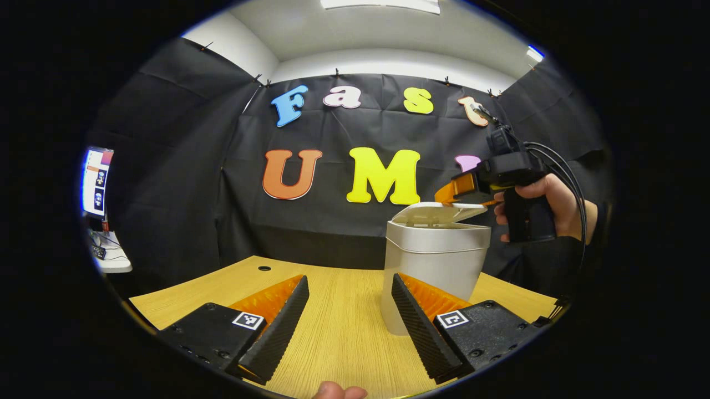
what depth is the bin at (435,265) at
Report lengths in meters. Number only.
0.235
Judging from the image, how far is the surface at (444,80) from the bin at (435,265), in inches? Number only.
53.0
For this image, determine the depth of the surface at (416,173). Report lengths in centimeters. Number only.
77.7
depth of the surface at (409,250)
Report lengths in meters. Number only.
0.249
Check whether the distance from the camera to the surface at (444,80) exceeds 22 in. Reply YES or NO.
YES.
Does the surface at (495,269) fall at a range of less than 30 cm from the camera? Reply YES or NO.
NO.
